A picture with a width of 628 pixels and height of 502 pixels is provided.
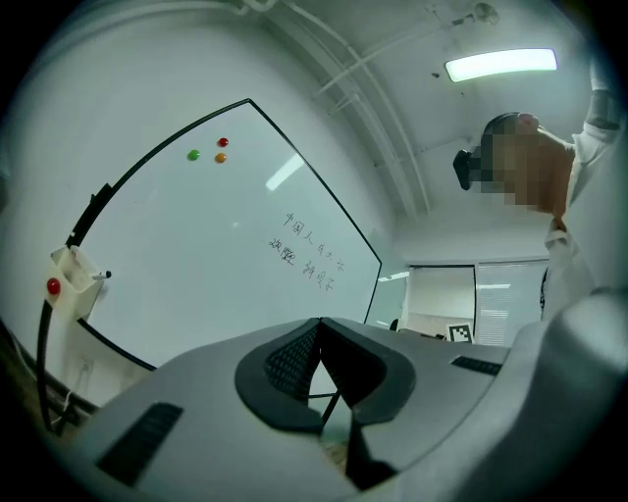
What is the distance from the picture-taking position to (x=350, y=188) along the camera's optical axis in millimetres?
1511

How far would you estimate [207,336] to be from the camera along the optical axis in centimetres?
30.8

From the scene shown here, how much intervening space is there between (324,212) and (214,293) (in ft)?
1.712

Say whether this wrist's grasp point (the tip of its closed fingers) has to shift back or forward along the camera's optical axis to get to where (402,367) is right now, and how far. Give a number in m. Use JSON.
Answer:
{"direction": "back", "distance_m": 0.063}

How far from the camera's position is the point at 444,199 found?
195.9 cm

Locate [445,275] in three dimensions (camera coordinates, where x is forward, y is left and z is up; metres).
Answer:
(2.882, -3.155, -0.640)

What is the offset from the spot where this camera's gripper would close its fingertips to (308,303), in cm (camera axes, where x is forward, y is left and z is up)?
(44.4, 3.5, -16.0)

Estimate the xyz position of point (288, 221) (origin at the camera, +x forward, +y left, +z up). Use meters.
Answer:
(0.521, 0.096, 0.099)

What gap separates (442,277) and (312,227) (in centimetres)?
393.4

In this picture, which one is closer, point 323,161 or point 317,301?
point 317,301

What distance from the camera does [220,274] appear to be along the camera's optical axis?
35.6 cm

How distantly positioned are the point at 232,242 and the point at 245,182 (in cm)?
19.4

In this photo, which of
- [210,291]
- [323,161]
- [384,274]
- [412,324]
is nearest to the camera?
[210,291]

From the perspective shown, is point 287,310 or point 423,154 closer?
point 287,310

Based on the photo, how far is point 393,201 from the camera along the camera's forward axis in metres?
2.443

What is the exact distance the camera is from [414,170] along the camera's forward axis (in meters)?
1.841

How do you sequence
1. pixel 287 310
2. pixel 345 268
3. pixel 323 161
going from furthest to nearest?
pixel 323 161
pixel 345 268
pixel 287 310

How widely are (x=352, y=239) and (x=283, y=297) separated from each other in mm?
489

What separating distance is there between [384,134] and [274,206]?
1.853 meters

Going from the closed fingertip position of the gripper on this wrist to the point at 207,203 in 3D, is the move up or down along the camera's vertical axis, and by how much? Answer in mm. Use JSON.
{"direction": "up", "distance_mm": 177}

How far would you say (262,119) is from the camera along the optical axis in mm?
454

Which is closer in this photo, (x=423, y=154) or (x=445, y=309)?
(x=423, y=154)

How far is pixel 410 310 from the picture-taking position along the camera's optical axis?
3009mm

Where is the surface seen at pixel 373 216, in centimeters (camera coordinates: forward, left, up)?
(186.5, -76.4, 43.2)

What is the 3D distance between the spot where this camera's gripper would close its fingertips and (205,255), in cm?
37.2

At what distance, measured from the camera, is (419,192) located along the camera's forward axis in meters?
2.083

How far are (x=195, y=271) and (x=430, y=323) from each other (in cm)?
418.5
